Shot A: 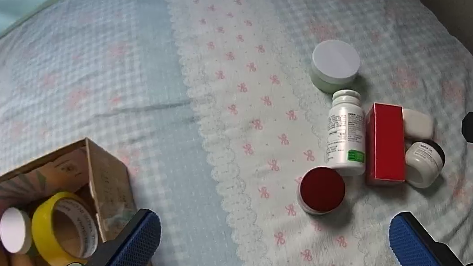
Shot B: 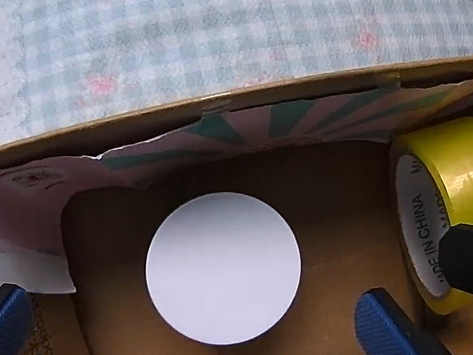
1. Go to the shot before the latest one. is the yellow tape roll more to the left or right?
left
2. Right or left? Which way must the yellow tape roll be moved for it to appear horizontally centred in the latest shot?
left
